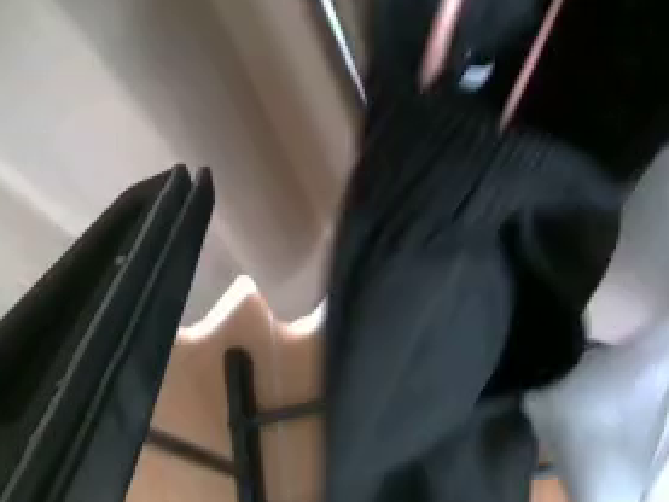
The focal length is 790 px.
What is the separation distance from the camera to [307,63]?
0.722 metres

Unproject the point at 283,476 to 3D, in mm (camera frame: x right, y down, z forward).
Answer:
(-75, 356, 1269)

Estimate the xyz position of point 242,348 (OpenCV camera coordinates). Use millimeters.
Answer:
(-151, 166, 1382)

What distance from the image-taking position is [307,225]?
1024 millimetres

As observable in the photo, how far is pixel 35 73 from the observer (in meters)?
0.709

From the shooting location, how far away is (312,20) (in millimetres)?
666

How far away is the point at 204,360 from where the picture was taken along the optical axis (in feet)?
4.519

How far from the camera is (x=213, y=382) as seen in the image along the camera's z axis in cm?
135.6

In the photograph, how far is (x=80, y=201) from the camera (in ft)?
3.043

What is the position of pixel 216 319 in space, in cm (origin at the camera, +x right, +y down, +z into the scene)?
(-20.0, 11.9, 141.2)

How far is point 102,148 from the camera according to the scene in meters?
0.823

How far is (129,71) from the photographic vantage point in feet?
2.330
